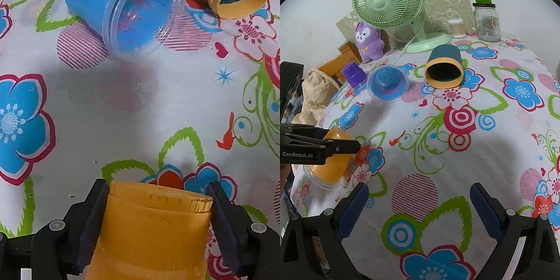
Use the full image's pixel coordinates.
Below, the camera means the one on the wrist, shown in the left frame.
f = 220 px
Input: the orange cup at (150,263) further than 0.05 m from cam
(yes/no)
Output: Yes.
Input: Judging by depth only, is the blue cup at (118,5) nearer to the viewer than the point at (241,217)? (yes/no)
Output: No.
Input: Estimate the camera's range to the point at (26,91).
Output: 165 mm.
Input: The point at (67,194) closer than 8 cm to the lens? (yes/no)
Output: No.
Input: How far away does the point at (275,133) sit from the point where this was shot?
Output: 161 mm.
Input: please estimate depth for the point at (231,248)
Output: 72 mm.
